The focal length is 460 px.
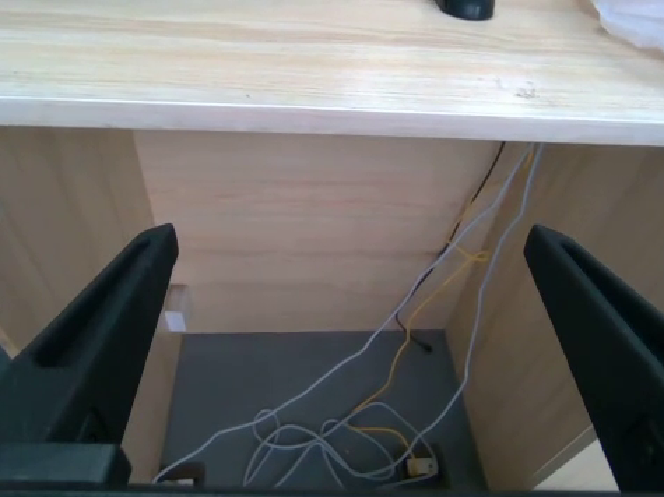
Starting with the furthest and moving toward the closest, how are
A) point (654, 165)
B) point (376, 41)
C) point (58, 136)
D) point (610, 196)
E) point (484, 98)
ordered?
point (610, 196) → point (654, 165) → point (58, 136) → point (376, 41) → point (484, 98)

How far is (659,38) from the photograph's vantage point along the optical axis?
0.386 metres

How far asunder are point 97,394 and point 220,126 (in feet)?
0.806

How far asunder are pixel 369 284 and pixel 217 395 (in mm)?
454

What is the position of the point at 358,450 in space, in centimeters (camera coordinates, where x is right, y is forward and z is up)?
(5.7, 104.2, -46.5)

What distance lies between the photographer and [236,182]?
33.99 inches

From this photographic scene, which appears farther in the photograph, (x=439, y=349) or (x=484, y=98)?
(x=439, y=349)

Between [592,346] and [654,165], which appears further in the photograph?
[654,165]

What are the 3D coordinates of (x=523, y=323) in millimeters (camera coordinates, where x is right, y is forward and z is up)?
(367, 894, -146)

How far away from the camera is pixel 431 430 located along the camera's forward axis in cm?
109.0

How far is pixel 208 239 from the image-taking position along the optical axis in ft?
3.150

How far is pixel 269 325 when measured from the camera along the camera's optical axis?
3.967ft

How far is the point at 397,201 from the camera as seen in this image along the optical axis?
0.938 metres

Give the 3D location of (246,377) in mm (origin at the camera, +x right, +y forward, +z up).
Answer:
(-214, 1119, -321)

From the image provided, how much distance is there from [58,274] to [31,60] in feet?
0.984

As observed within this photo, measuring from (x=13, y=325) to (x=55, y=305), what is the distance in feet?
0.159

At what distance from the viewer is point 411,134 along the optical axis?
1.049 feet

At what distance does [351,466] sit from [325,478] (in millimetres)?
64

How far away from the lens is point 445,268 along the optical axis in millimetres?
1090

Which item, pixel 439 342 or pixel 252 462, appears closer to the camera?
pixel 252 462

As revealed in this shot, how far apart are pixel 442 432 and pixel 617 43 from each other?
92.8 centimetres

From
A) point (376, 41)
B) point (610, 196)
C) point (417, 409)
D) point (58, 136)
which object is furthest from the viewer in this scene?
point (417, 409)

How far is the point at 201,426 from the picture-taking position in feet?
3.414
